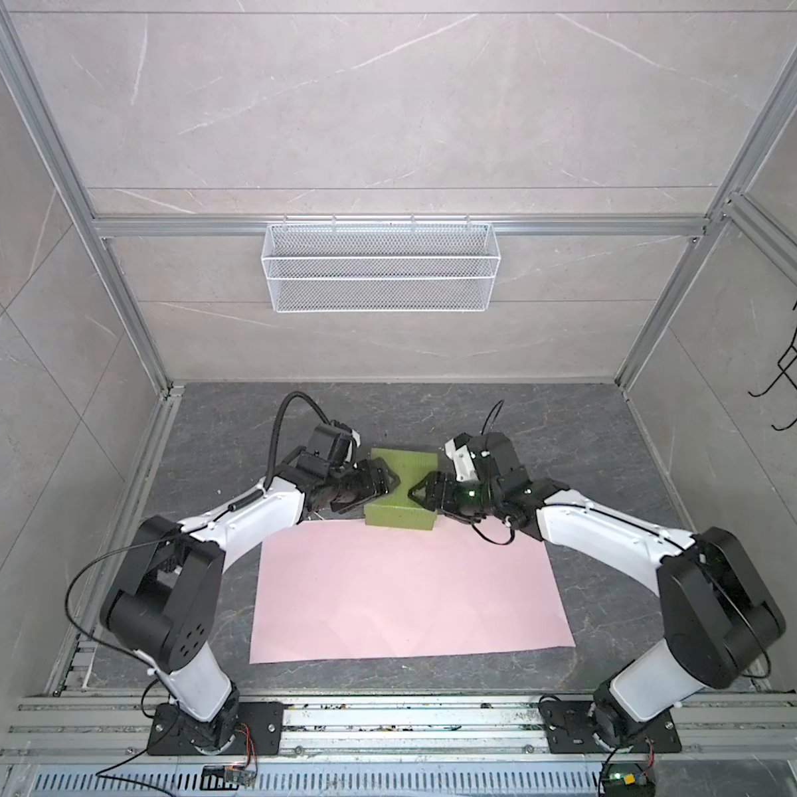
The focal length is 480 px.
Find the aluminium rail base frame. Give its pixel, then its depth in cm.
(557, 741), 73.9 cm
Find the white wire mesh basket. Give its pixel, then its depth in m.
(420, 273), 0.954 m
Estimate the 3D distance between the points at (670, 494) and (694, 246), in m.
0.522
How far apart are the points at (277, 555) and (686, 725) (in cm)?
73.4
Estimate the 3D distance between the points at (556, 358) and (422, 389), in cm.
34.9
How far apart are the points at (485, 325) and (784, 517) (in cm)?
66.1
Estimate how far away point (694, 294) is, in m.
1.036
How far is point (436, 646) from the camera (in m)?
0.840
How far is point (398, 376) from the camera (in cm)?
125.8
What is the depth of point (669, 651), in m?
0.499
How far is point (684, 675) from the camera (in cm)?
51.6
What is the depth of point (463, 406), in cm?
118.6
